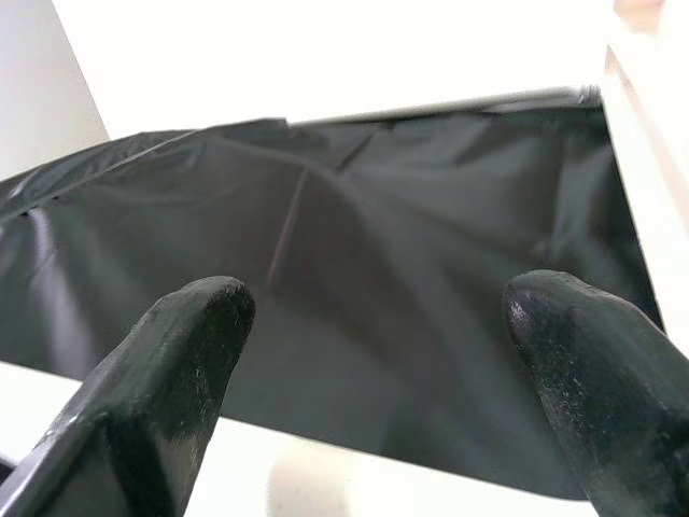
<question>Tell me how far into the scene the surface at x=547, y=304 sits, measured from the camera.
(A) 5.5 centimetres
(B) 2.4 centimetres
(C) 8.2 centimetres
(D) 3.6 centimetres</question>
<answer>(C) 8.2 centimetres</answer>
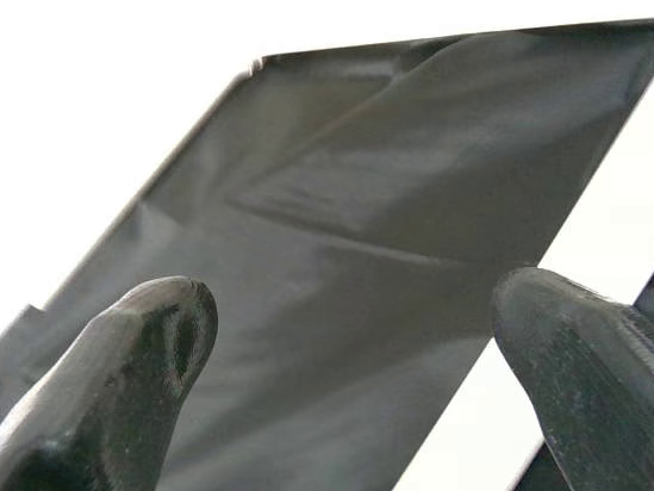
<question>Tell me how far into the scene the surface at x=620, y=442 sits, measured from the camera.
(A) 6.5 centimetres
(B) 14.2 centimetres
(C) 3.0 centimetres
(D) 1.4 centimetres</question>
<answer>(A) 6.5 centimetres</answer>
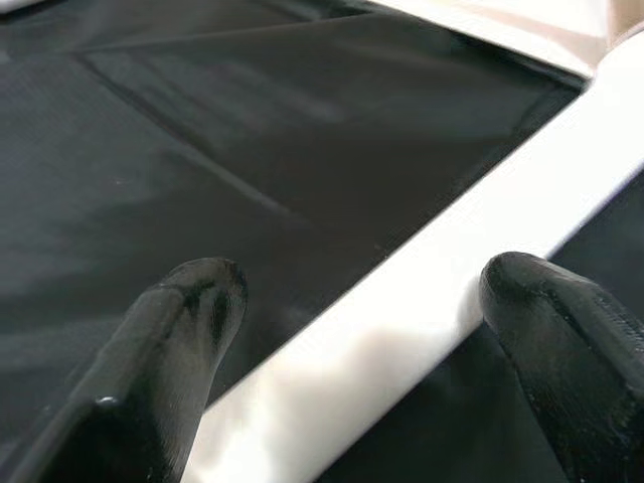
<question>Tell me how far into the scene the surface at x=259, y=158 sits, measured from the camera.
(A) 8.4 centimetres
(B) 19.3 centimetres
(C) 12.8 centimetres</question>
<answer>(B) 19.3 centimetres</answer>
